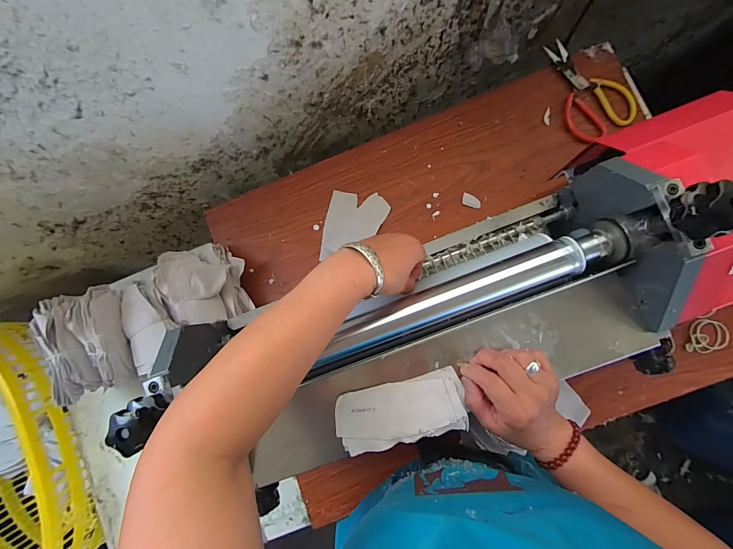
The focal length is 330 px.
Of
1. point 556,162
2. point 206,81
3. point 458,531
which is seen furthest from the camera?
point 556,162

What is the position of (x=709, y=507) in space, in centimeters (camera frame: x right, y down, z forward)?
(123.2, 83.8, 117.1)

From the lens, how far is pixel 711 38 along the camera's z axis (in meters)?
1.05

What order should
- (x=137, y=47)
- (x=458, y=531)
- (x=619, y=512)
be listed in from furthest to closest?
1. (x=137, y=47)
2. (x=619, y=512)
3. (x=458, y=531)

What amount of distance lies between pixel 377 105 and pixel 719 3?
1073 mm

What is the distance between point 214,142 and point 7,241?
0.45 metres

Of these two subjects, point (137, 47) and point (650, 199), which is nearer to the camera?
point (650, 199)

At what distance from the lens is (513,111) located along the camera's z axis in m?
0.60

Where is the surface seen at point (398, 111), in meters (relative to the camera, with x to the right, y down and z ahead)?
(0.075, -0.377, 0.754)

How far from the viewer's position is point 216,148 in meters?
0.62

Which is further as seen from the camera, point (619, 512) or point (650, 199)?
point (619, 512)

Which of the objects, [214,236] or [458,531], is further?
[214,236]

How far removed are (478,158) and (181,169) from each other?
565 millimetres

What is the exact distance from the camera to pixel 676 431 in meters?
1.07

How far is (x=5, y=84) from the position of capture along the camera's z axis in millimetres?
367

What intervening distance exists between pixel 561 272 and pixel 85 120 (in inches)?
25.16

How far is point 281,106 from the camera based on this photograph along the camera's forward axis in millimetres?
581

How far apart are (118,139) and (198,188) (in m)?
0.22

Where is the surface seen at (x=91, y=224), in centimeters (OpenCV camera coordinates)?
(-57.3, -10.4, 67.9)

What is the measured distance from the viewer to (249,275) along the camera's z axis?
0.61 meters

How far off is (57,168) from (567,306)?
29.76 inches

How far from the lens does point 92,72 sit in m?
0.40

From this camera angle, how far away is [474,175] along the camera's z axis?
592 millimetres
